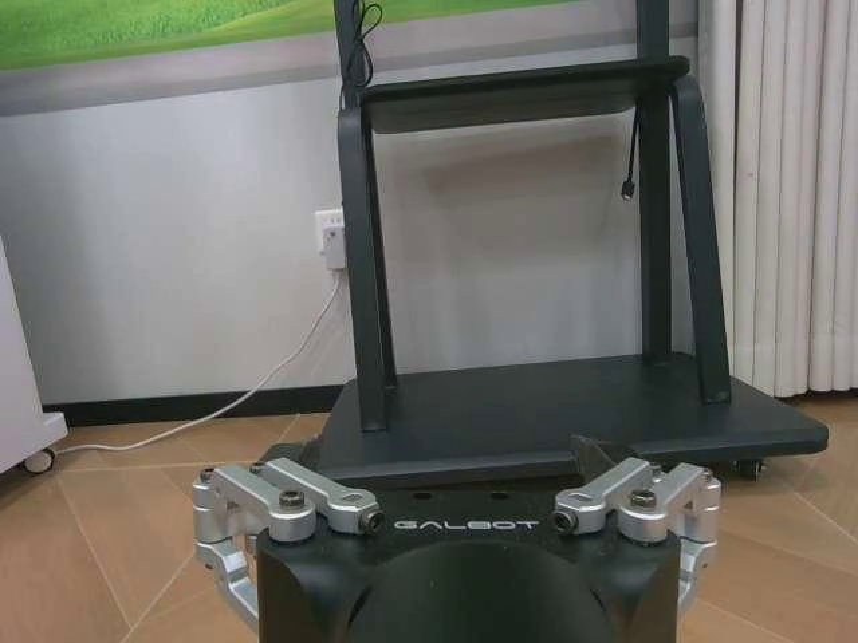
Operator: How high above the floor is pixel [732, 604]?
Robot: 0.0 centimetres
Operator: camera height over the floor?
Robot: 40.6 centimetres
